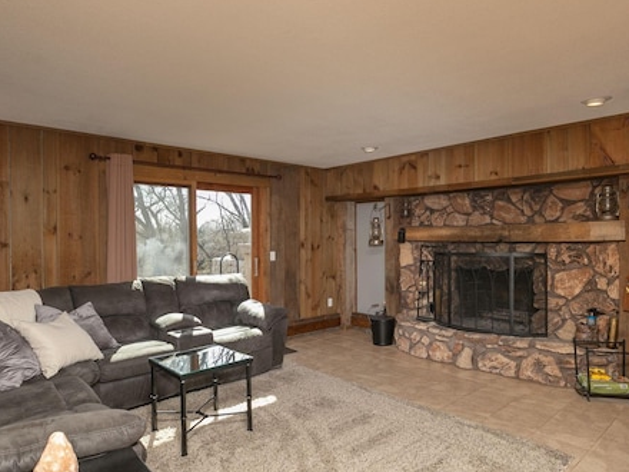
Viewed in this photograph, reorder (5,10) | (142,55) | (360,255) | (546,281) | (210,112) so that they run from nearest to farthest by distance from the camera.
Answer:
(5,10), (142,55), (210,112), (546,281), (360,255)

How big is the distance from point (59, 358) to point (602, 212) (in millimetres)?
4599

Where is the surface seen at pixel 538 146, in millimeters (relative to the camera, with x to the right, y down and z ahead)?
(2120, -840, 4028)

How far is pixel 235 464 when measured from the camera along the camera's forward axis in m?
2.53

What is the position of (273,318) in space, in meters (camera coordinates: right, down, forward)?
(-0.41, 0.85, 4.41)

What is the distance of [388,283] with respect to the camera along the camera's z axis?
5.73 m

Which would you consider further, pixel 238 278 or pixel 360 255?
pixel 360 255

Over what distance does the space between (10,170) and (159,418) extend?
262cm

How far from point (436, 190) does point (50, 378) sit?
163 inches

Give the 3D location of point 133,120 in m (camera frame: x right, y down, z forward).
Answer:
(-1.58, -1.00, 3.87)

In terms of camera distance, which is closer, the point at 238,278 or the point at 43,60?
the point at 43,60

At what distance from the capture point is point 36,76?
2841mm

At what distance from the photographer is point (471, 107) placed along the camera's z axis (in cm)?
339

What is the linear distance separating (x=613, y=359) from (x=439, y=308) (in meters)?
1.83

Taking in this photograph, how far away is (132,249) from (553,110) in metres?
4.13

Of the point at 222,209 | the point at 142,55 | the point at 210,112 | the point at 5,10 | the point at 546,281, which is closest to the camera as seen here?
the point at 5,10

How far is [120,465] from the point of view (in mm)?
1623

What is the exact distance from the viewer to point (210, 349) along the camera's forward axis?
3.39m

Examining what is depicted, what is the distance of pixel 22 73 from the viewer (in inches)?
110

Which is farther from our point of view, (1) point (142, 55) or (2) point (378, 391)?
(2) point (378, 391)

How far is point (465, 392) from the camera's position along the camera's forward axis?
12.1ft

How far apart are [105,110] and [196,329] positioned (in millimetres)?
2028

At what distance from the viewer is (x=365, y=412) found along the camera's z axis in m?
3.25
